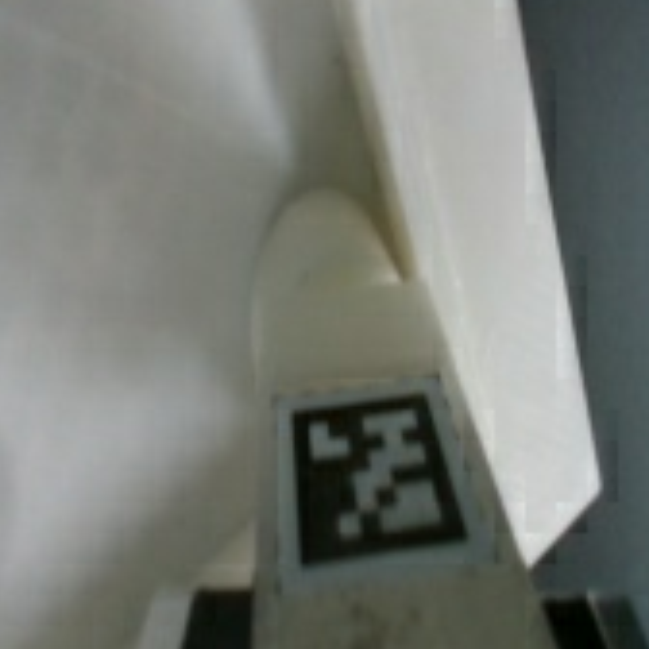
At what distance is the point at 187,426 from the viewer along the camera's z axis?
14.0cm

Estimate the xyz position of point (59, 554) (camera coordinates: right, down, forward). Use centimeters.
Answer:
(-6.0, 2.9, 14.1)

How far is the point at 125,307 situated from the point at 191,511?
0.03m

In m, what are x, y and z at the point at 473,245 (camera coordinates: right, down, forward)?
(0.028, -0.008, 0.115)

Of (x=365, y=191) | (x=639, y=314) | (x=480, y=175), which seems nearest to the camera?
(x=480, y=175)

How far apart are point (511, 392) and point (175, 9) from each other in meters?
0.08

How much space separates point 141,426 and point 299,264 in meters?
0.05

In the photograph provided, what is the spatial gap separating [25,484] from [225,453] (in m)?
0.04

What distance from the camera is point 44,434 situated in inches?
5.29

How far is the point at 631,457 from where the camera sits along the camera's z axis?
174 millimetres

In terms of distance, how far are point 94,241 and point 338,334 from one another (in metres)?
0.06

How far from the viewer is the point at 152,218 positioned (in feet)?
0.42

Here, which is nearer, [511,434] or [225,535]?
[511,434]

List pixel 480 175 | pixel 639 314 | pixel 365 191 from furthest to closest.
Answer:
pixel 639 314, pixel 365 191, pixel 480 175

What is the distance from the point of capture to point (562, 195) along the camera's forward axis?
150 mm

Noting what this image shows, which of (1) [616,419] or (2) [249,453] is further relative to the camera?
(1) [616,419]

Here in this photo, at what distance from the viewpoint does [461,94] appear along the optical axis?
0.353 feet

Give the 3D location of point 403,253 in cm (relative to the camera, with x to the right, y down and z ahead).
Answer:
(1.6, -0.8, 12.2)

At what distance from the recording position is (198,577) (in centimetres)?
14.7

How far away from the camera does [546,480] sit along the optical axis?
13.1cm

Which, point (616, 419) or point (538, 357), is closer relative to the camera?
point (538, 357)

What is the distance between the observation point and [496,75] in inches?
4.25

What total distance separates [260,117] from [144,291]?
0.106 feet
